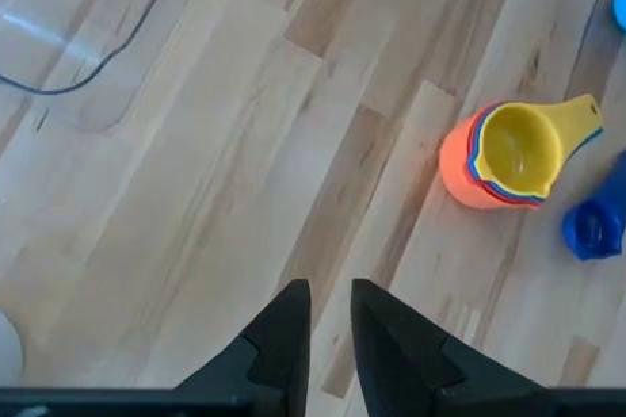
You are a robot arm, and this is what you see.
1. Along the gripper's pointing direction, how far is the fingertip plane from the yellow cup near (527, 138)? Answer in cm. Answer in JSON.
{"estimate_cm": 26.1}
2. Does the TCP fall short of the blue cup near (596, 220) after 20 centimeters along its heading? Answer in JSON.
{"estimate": true}
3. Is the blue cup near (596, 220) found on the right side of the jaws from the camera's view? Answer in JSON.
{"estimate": true}
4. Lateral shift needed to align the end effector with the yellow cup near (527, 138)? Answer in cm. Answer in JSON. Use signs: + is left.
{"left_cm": -17.8}
